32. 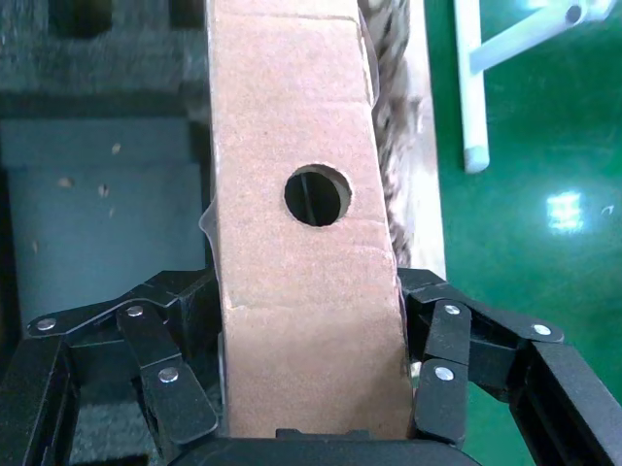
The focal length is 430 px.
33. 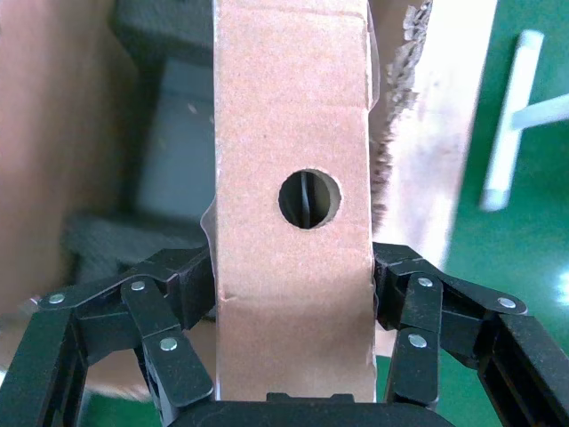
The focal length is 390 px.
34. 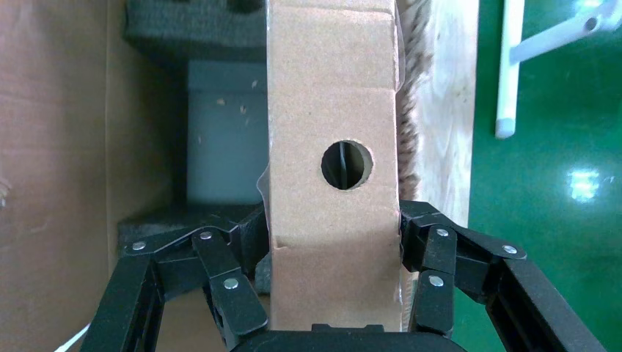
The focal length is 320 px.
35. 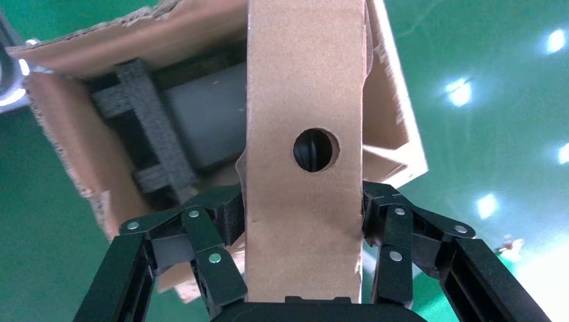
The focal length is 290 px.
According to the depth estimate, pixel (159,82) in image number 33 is 20 inches from the camera.
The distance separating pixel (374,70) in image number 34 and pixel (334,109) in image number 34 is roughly 1 inch.
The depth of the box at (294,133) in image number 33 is 5 inches.
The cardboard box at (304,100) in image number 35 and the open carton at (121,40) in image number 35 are 13 inches apart.
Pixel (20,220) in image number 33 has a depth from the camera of 13 inches.
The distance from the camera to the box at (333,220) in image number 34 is 5 inches.
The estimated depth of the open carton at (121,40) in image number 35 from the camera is 14 inches.
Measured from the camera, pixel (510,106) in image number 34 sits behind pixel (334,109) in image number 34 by 44 inches.
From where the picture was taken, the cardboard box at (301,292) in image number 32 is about 5 inches away.
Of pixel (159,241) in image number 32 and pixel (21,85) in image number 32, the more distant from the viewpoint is pixel (159,241) in image number 32.
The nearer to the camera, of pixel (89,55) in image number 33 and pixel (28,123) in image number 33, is pixel (28,123) in image number 33.
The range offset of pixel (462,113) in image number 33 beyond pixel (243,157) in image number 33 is 17 inches.
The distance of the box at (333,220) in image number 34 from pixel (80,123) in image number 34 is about 12 inches.
